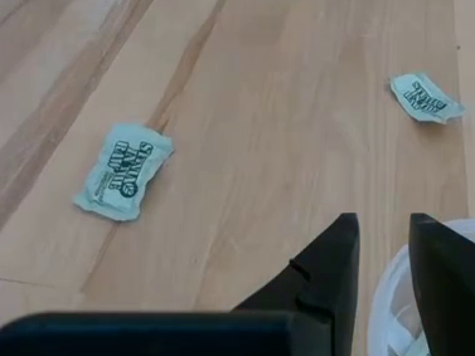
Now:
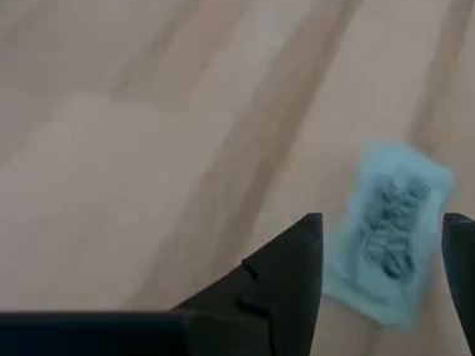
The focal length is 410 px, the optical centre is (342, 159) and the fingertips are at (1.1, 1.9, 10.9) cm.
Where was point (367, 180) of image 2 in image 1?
[112, 144]
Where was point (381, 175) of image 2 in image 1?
[121, 141]
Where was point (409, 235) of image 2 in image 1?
[137, 173]
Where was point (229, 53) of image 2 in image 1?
[23, 71]
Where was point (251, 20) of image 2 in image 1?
[41, 48]
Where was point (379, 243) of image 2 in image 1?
[119, 179]
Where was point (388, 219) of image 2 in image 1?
[126, 166]
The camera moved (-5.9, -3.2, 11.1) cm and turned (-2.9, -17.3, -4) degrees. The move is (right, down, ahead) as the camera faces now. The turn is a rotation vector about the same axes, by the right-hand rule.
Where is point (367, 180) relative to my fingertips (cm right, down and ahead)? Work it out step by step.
Same point in image 1: (112, 144)
Lens distortion: small
With the camera's turn undone = (112, 144) rotated by (2.9, 17.3, 4) degrees = (256, 115)
Disparity in x = 256 - 367 = -111 px
Pixels from centre = 256 - 342 = -86 px
Depth = (focal length * move right - pixels from centre * move ahead) / disparity = (410 * (-5.9) - (-86) * 11.1) / (-111) = (-2419 - (-954.6)) / (-111) = -1464.4 / (-111) = 13.2 cm
Right of the camera = (x - centre x) * depth / focal length = (367 - 342) * 13.2 / 410 = 0.8 cm
Down from the camera = (y - centre y) * depth / focal length = (180 - 159) * 13.2 / 410 = 0.7 cm
From the fingertips = (right, down, depth) - fingertips = (0.8, 0.7, 13.2) - (1.1, 1.9, 10.9) = (-0.3, -1.2, 2.3) cm
Would the fingertips close on that exact spot? no
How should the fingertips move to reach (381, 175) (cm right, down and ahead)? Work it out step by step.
Same point in image 1: (121, 141)
Lens distortion: small
With the camera's turn undone = (121, 141) rotated by (2.9, 17.3, 4) degrees = (264, 113)
Disparity in x = 264 - 381 = -117 px
Pixels from centre = 264 - 342 = -78 px
Depth = (focal length * move right - pixels from centre * move ahead) / disparity = (410 * (-5.9) - (-78) * 11.1) / (-117) = (-2419 - (-865.8)) / (-117) = -1553.2 / (-117) = 13.3 cm
Right of the camera = (x - centre x) * depth / focal length = (381 - 342) * 13.3 / 410 = 1.3 cm
Down from the camera = (y - centre y) * depth / focal length = (175 - 159) * 13.3 / 410 = 0.5 cm
From the fingertips = (right, down, depth) - fingertips = (1.3, 0.5, 13.3) - (1.1, 1.9, 10.9) = (0.2, -1.4, 2.4) cm
Would the fingertips close on that exact spot? no
